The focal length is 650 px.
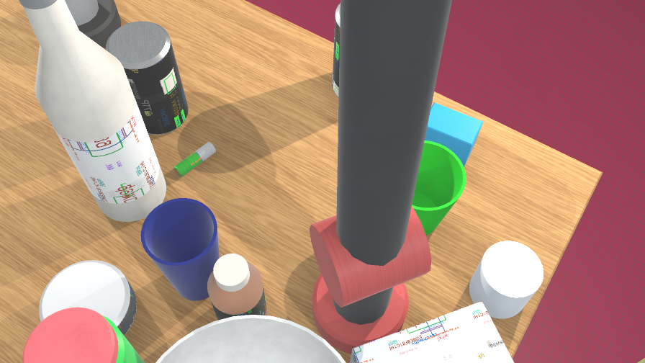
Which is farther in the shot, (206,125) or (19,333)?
(206,125)

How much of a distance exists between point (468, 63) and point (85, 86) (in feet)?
4.91

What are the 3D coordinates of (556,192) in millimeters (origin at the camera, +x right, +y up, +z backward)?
(260, -12, -726)

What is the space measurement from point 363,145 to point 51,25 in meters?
0.27

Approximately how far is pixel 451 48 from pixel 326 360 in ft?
4.87

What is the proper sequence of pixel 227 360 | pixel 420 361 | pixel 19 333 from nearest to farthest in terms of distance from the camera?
pixel 420 361, pixel 227 360, pixel 19 333

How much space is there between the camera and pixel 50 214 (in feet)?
2.31

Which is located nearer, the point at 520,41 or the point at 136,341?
the point at 136,341

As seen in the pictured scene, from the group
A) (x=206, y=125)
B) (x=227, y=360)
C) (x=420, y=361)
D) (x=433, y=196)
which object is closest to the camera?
(x=420, y=361)

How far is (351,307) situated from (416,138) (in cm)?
24.2

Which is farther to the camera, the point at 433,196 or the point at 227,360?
the point at 433,196

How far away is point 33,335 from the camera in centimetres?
49.9

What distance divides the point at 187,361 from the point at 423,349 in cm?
20.7

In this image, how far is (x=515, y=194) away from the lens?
2.374ft

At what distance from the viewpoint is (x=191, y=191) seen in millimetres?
720

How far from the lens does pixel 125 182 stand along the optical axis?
637 millimetres

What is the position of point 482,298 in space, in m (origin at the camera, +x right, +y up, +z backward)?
(0.156, -0.114, -0.634)

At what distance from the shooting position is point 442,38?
1.064 feet

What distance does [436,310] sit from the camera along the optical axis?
653 millimetres

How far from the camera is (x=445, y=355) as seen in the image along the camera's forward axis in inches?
21.78

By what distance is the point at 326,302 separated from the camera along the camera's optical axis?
61.9 centimetres

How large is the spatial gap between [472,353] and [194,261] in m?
0.25

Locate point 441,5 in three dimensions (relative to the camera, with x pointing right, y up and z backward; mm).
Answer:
(54, 80, -297)
